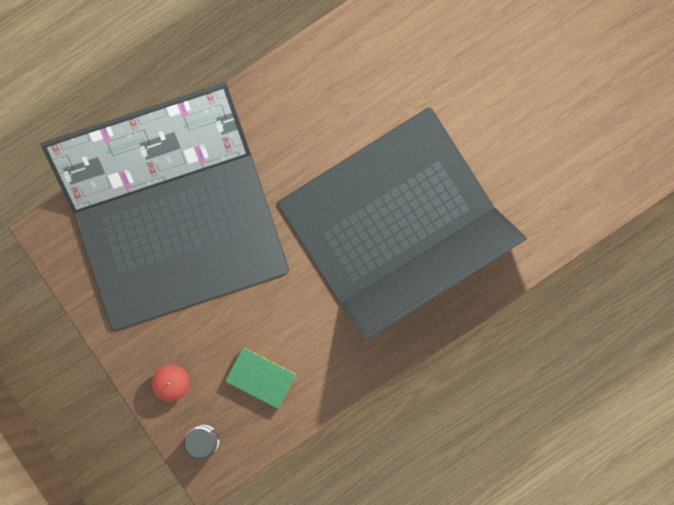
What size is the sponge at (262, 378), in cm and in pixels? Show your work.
True size ≈ 11.3 cm
Opposite edges: (234, 364), (287, 391)
Size in the image = √((287 − 234)² + (391 − 364)²) = 59 px
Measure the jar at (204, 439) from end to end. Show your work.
True size ≈ 6.7 cm
Opposite edges: (186, 451), (216, 432)
Size in the image = √((216 − 186)² + (451 − 432)²) = 36 px
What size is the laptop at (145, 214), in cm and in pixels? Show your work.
True size ≈ 35.5 cm
Opposite edges: (81, 236), (257, 177)
Size in the image = √((257 − 81)² + (236 − 177)²) = 186 px
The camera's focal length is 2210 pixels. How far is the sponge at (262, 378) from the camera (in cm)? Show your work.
Depth = focal length × true size ÷ size in the image = 2210 × 11.3 ÷ 59 = 423.3 cm
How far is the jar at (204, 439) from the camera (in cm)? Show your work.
Depth = focal length × true size ÷ size in the image = 2210 × 6.7 ÷ 36 = 411.3 cm
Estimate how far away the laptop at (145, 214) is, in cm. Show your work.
Depth = focal length × true size ÷ size in the image = 2210 × 35.5 ÷ 186 = 421.8 cm
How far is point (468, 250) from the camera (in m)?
4.104
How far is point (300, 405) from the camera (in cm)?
421.8
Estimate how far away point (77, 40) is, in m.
4.971
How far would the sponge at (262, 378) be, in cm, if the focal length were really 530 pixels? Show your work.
Depth = focal length × true size ÷ size in the image = 530 × 11.3 ÷ 59 = 101.5 cm
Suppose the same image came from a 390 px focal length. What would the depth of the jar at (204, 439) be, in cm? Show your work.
Depth = focal length × true size ÷ size in the image = 390 × 6.7 ÷ 36 = 72.6 cm
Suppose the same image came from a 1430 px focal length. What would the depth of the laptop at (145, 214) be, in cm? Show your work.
Depth = focal length × true size ÷ size in the image = 1430 × 35.5 ÷ 186 = 272.9 cm
